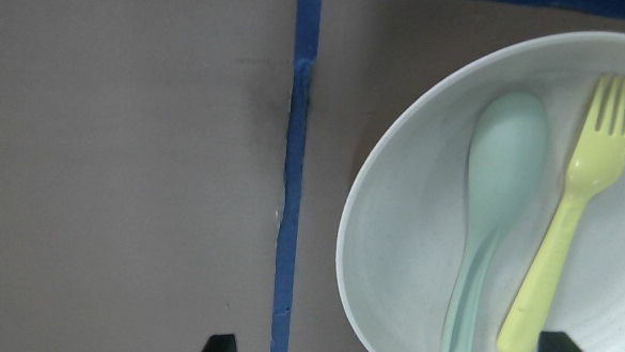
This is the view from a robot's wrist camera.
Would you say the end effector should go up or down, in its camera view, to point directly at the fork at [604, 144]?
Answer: up
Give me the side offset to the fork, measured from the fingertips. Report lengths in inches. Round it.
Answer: right by 4
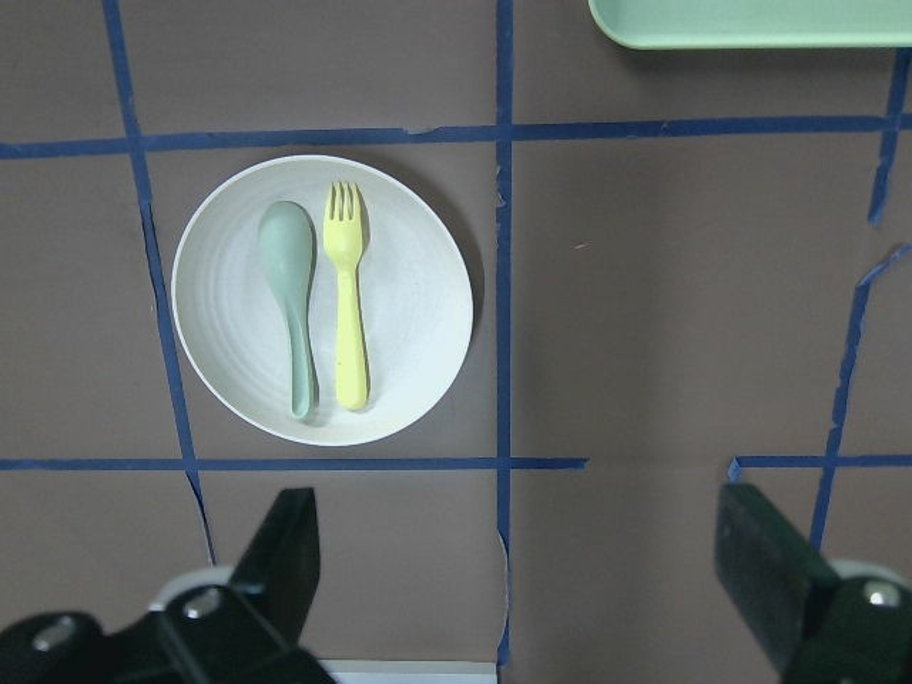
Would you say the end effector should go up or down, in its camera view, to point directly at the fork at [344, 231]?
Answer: up
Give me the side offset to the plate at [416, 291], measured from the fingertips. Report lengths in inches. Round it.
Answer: left by 2
